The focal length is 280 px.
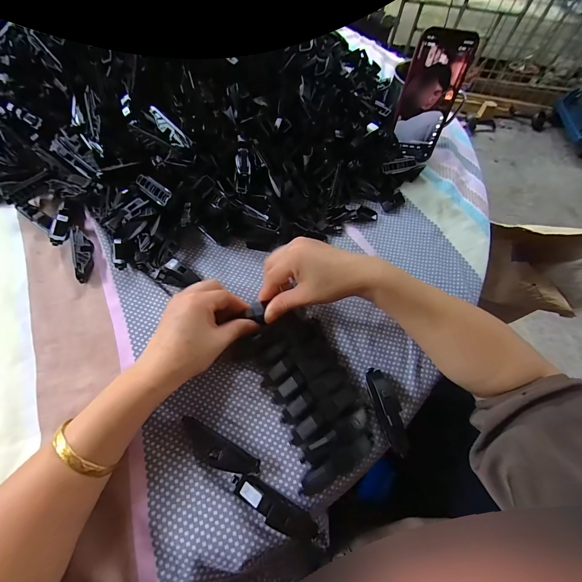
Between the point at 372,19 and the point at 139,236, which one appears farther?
the point at 372,19

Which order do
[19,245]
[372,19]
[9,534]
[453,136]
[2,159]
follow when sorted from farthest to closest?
1. [372,19]
2. [453,136]
3. [2,159]
4. [19,245]
5. [9,534]

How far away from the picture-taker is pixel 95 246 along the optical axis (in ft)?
1.165

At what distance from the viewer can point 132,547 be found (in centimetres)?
22.2

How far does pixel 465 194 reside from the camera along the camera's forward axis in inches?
17.44

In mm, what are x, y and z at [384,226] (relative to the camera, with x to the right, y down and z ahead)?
(133, -91, 402)

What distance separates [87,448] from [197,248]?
23.4 cm

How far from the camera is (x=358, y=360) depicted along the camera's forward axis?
308mm

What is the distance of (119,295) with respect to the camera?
1.075ft

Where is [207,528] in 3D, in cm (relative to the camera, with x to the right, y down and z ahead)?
(-6.7, 19.1, 22.7)

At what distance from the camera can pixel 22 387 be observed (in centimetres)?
27.0

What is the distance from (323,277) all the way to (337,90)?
0.324 metres

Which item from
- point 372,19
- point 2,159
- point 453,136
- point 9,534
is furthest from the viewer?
point 372,19

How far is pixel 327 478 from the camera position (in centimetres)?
24.3

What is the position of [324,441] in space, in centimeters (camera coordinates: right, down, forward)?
(3.0, 13.4, 25.2)

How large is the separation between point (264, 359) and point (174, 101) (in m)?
0.344

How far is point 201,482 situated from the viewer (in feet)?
0.799

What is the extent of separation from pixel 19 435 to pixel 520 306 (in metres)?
1.059

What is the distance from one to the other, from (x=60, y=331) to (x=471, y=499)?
52.4cm

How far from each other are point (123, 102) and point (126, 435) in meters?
0.410

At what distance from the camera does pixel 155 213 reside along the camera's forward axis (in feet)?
1.121

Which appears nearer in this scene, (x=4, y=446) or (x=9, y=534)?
(x=9, y=534)

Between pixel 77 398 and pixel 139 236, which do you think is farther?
pixel 139 236
